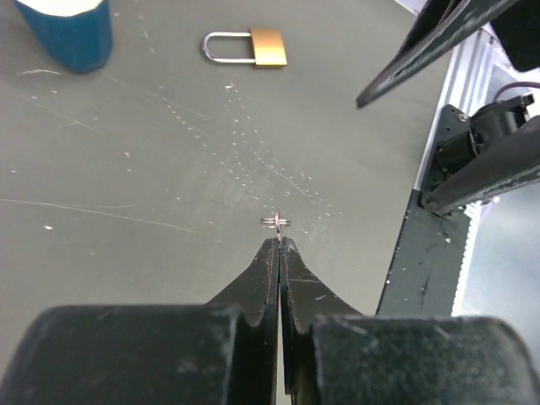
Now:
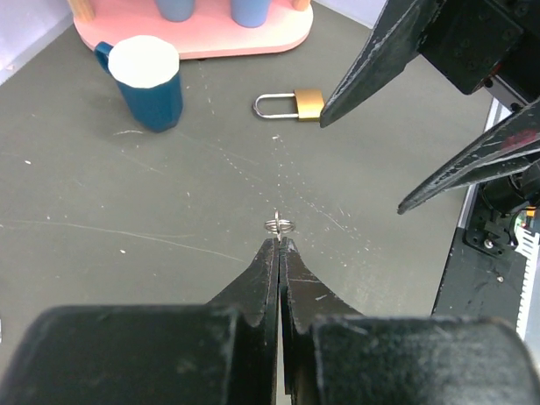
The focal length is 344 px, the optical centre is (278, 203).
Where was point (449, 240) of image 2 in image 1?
[405, 202]
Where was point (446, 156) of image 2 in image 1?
[406, 114]
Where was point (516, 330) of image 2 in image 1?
[457, 286]
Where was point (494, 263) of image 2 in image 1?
[444, 225]
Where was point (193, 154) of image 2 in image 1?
[130, 105]
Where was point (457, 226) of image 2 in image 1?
[413, 188]
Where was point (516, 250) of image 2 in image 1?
[463, 211]
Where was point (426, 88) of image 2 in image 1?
[390, 36]
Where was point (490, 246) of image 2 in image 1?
[441, 208]
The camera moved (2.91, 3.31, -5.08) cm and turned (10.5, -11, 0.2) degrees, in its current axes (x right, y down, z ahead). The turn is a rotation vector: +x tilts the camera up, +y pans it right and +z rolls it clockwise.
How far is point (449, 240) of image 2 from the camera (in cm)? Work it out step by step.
Same point in image 1: (405, 202)
Lens distortion: small
Corrected for the turn = (405, 202) rotated by (-10.5, 11, -0.2) degrees = (490, 268)
Shift in x = 490 - 449 = 41 px
Pixels from centre = 490 - 278 = 212 px
Depth = (focal length · move right - pixels from centre · move ahead) / shift = (344 · 2.91 - 212 · (-5.08)) / 41 = (1001.04 - (-1076.96)) / 41 = 2078 / 41 = 50.7 cm
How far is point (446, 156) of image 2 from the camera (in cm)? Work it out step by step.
Same point in image 1: (406, 114)
Lens distortion: small
Corrected for the turn = (406, 114) rotated by (-10.5, 11, -0.2) degrees = (482, 173)
Shift in x = 482 - 446 = 36 px
Pixels from centre = 482 - 278 = 204 px
Depth = (focal length · move right - pixels from centre · move ahead) / shift = (344 · 2.91 - 204 · (-5.08)) / 36 = (1001.04 - (-1036.32)) / 36 = 2037.36 / 36 = 56.6 cm
